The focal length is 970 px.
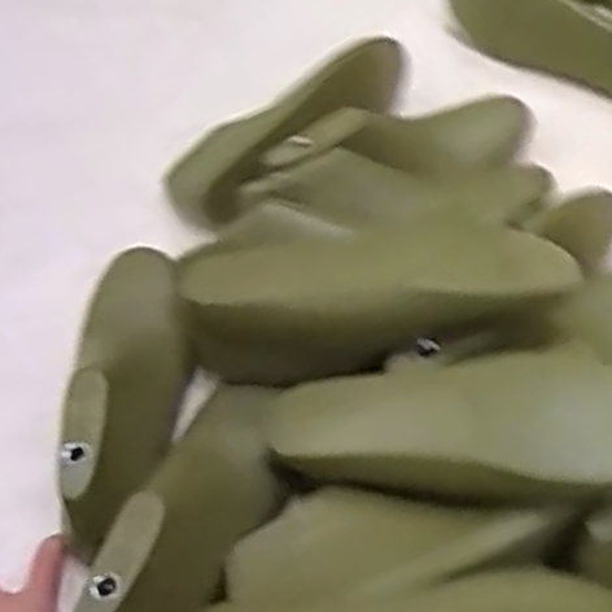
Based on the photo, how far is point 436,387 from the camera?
0.582 meters

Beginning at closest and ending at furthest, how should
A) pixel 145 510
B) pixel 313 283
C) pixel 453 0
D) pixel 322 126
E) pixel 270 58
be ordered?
pixel 145 510
pixel 313 283
pixel 322 126
pixel 453 0
pixel 270 58

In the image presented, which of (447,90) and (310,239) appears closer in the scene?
(310,239)

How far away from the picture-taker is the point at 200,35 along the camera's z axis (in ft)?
3.681

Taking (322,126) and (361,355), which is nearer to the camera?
(361,355)

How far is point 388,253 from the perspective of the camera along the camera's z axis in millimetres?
635

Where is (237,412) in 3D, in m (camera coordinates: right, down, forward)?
(-0.046, 0.072, 0.659)

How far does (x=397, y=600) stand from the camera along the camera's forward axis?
1.731 ft

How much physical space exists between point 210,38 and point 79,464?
665mm

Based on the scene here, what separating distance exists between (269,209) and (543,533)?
11.70 inches

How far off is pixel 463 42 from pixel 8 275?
496 millimetres

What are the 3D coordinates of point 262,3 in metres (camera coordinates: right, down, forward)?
(-0.049, -0.347, 1.109)

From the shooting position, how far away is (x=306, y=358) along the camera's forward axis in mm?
638

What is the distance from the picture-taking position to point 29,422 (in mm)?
730

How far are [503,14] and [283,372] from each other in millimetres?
492

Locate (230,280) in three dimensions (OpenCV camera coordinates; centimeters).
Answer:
(-4.9, -1.6, 62.8)

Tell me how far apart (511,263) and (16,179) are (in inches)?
18.23

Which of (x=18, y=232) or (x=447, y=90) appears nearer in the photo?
(x=18, y=232)

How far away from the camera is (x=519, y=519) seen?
549mm

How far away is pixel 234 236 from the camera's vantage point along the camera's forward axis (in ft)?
2.276

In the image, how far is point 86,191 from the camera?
2.757 ft

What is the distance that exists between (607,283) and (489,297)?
13.7 cm

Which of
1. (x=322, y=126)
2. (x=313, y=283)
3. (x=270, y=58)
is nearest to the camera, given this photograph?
(x=313, y=283)
